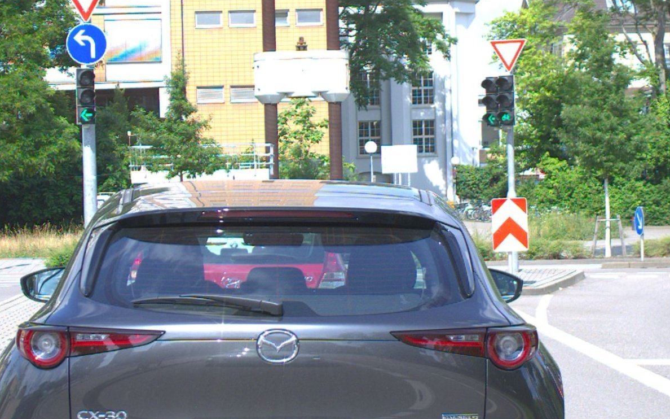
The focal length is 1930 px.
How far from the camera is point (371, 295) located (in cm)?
616

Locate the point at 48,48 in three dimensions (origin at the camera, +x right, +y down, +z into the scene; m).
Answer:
(-10.06, -5.61, 67.49)

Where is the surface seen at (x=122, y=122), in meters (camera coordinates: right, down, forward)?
(-8.26, -3.34, 74.66)

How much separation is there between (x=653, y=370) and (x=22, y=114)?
171ft

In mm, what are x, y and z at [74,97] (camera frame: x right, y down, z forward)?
(-10474, -4447, 77342)

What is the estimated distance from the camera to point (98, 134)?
74.1m

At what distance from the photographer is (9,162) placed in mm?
66907

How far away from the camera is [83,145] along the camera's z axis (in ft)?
223

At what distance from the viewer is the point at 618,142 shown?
53465mm

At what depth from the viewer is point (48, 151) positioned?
221 feet

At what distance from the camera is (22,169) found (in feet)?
219

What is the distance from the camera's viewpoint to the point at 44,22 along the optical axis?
67.9m

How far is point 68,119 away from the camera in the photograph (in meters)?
68.5
